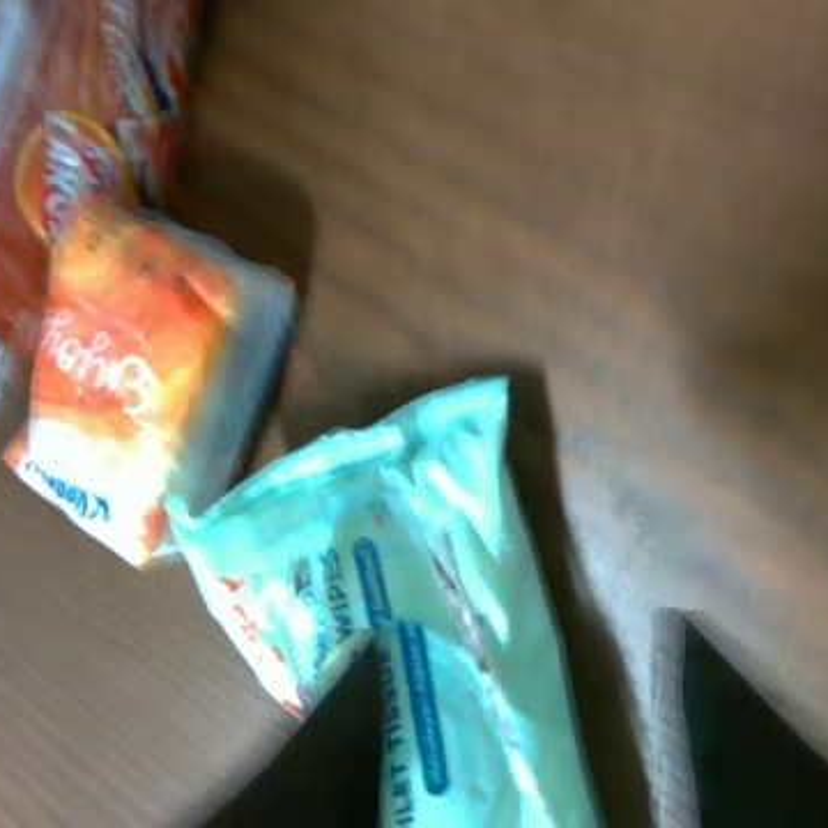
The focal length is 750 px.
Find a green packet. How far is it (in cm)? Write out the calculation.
Location: (364, 543)
Edge pixels: (249, 661), (546, 600)
Apparent size = sqrt((546 - 249)^2 + (661 - 600)^2) = 303 px
Real size ≈ 6.0 cm
Distance = focal length * real size / apparent size = 750 * 6.0 / 303 = 14.9 cm
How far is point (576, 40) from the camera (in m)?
0.157
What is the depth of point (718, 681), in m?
0.074
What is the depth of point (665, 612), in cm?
16.2
